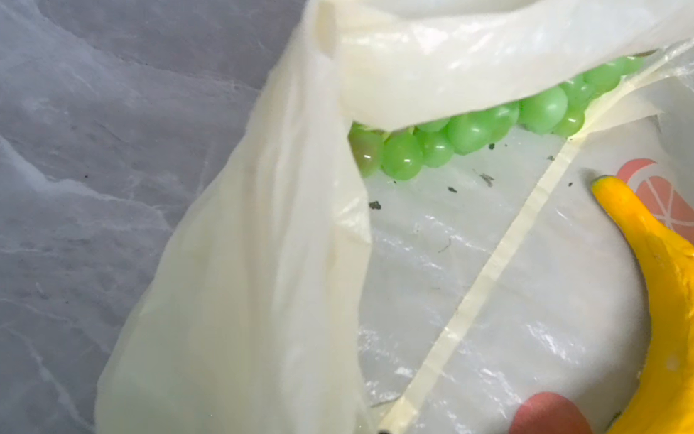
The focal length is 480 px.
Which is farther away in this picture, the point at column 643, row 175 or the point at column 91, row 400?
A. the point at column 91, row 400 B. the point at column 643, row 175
B. the point at column 643, row 175

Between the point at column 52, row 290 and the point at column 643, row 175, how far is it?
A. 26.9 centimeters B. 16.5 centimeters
A. 26.9 centimeters

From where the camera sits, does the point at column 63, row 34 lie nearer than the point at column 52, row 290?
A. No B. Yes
A. No

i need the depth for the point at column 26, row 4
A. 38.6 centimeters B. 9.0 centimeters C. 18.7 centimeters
C. 18.7 centimeters

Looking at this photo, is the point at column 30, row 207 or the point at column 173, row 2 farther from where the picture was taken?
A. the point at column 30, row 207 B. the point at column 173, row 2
B. the point at column 173, row 2

